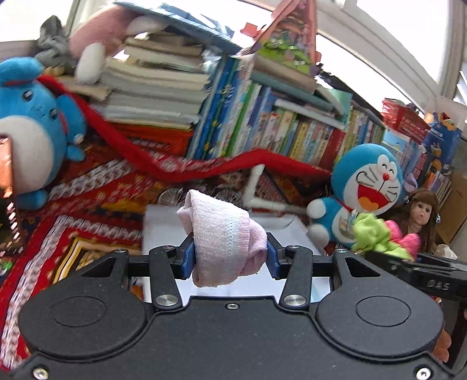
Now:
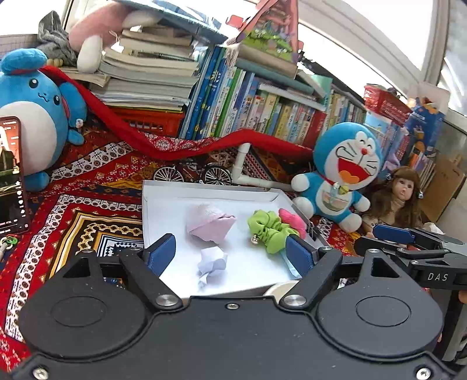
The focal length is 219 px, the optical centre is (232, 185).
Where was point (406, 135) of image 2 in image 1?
[423, 153]
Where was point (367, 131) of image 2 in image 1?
[387, 152]
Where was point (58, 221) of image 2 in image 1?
[55, 246]
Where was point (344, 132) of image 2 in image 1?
[365, 155]
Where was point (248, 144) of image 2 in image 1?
[262, 165]
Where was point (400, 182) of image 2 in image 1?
[418, 206]
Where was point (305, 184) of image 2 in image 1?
[322, 211]
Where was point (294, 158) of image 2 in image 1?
[310, 180]
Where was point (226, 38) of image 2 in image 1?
[240, 48]
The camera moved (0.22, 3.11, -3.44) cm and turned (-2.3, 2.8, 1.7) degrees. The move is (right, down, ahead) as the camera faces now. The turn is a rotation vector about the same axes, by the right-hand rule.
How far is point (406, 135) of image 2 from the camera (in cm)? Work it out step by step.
Same point in image 1: (423, 153)
Lens distortion: too large to triangulate
Depth by eye: about 66.7 cm
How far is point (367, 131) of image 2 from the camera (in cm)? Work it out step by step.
Same point in image 1: (387, 152)
Lens distortion: too large to triangulate
Depth by eye: about 40.6 cm
